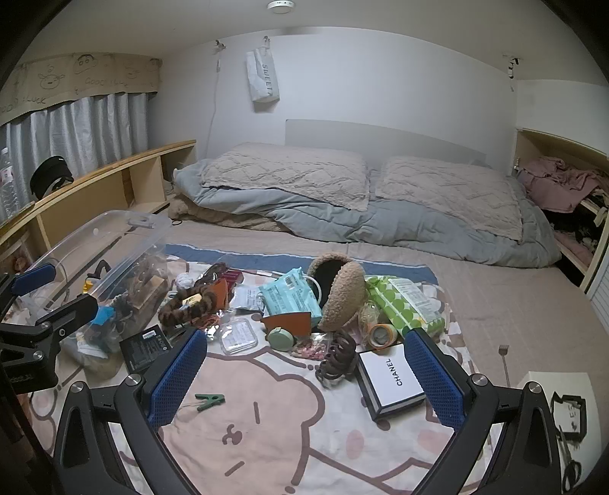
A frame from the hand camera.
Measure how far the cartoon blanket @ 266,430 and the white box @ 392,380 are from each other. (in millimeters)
211mm
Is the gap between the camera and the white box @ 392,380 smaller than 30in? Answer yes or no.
yes
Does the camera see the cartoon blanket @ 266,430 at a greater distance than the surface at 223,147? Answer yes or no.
no
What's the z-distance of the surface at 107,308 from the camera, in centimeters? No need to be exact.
31cm
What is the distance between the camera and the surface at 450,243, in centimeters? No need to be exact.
76cm
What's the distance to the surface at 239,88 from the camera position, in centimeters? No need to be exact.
100cm
